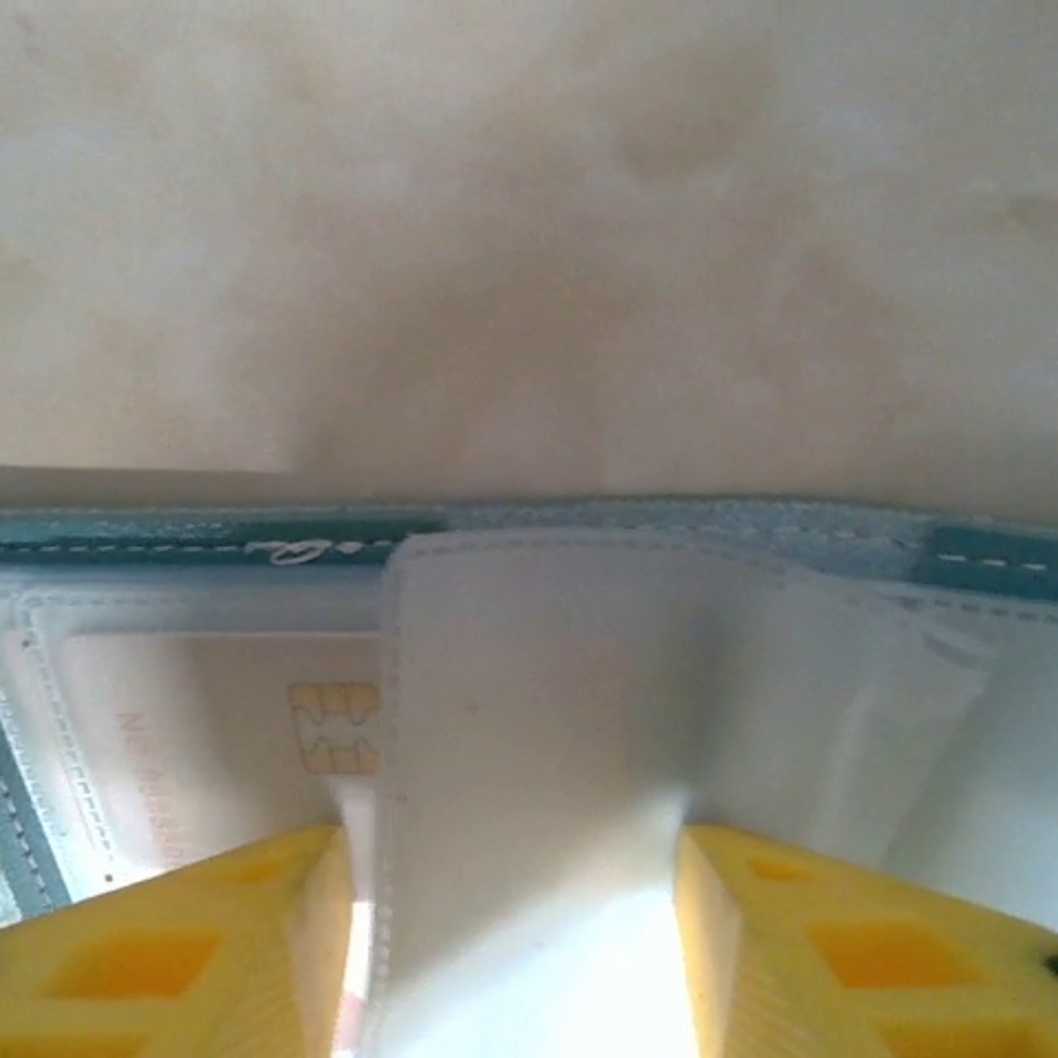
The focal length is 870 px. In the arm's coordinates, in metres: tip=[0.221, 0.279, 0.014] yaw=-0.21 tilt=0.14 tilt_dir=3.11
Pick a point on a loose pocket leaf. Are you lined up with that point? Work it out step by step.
Loose pocket leaf: at (576, 662)
Spot straight below the gripper: (518, 845)
Gap right in the picture: about 0.005 m
Gap up in the picture: about 0.024 m
Picture right, in the arm's axes = (cos(yaw), sin(yaw)) = (cos(-0.21), sin(-0.21)) = (0.978, -0.208)
Picture up, in the arm's axes = (-sin(yaw), cos(yaw)) = (0.208, 0.978)
Move = gap right * picture right + gap up * picture up = 0.005 * (0.978, -0.208) + 0.024 * (0.208, 0.978) = (0.010, 0.022) m
New position = tip + move = (0.221, 0.279) + (0.010, 0.022) = (0.231, 0.301) m
Length of the move = sqrt(0.010^2 + 0.022^2) = 0.024 m
Lined up (within 0.02 m)? 0.024 >= 0.02, so no
